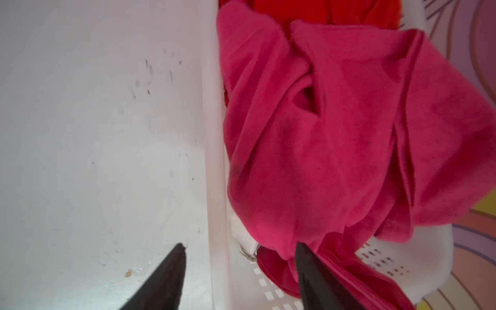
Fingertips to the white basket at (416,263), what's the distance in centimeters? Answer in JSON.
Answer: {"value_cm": 22.6}
